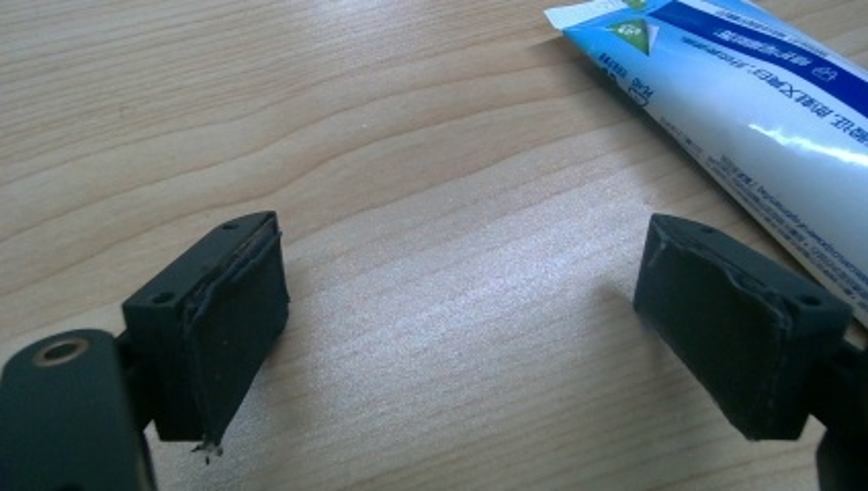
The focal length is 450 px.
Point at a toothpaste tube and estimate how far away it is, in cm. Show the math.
Position in the image: (754, 97)
Endpoints: (706, 169), (822, 48)
Span in pixels = √((822 − 706)² + (169 − 48)²) = 168 px
True span ≈ 3.8 cm
Depth = focal length × true span / span in pixels = 450 × 3.8 / 168 = 10.2 cm
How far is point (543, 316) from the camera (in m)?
0.10
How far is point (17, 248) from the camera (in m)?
0.11
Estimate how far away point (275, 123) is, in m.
0.12
